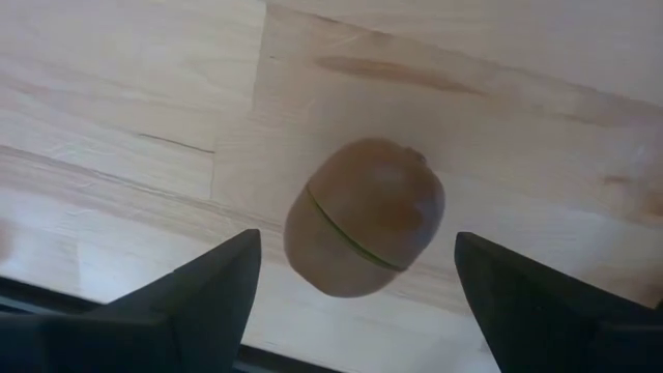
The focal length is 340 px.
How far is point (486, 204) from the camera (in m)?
0.148
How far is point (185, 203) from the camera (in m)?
0.171
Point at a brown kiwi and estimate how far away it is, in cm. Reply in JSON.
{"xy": [365, 217], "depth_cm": 11.4}
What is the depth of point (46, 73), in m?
0.154
